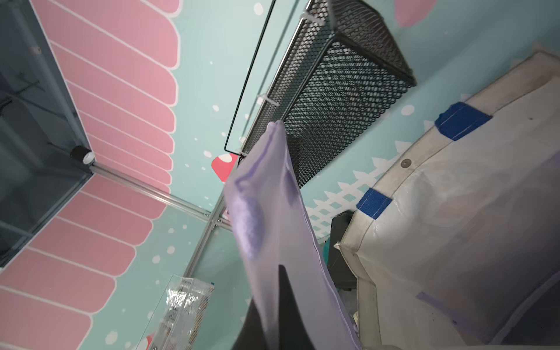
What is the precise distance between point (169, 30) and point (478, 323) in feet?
2.121

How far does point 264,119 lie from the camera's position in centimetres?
39.7

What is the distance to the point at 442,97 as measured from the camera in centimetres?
32.4

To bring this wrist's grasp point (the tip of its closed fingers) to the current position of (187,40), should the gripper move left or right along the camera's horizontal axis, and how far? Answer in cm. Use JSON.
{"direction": "left", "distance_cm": 16.7}

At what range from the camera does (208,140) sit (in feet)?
1.843

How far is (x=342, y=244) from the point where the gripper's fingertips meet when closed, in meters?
0.240

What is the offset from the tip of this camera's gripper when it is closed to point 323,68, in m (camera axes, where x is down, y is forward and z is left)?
(-0.127, 0.064, -0.038)

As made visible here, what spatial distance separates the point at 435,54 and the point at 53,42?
2.518 ft

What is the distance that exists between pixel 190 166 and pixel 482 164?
0.710 m

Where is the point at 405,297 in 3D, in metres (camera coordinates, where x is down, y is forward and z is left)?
(0.163, 0.267, -0.178)

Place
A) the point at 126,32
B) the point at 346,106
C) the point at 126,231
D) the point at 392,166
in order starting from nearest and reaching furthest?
1. the point at 346,106
2. the point at 392,166
3. the point at 126,32
4. the point at 126,231

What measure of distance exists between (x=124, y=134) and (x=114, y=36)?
1.060 feet

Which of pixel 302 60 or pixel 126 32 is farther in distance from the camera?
pixel 126 32

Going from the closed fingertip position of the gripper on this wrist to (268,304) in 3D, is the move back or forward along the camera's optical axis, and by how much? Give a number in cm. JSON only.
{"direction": "back", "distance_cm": 2.5}

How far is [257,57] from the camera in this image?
355 mm

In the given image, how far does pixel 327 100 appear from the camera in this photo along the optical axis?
0.183 meters

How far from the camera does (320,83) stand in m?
0.169

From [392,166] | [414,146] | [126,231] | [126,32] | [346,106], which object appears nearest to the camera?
[346,106]

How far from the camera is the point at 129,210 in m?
0.804

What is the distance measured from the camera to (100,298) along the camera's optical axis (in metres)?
0.655

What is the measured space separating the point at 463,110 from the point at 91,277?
103.7 cm

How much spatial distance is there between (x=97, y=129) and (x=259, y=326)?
2.772 feet

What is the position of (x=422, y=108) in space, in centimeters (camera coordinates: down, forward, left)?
(-10.1, 34.5, -25.9)

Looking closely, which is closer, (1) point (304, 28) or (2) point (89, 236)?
(1) point (304, 28)

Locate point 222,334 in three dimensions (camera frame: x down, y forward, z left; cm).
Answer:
(58.5, 74.7, 20.1)

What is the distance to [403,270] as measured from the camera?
12.51 inches

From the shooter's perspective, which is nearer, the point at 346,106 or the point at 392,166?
the point at 346,106
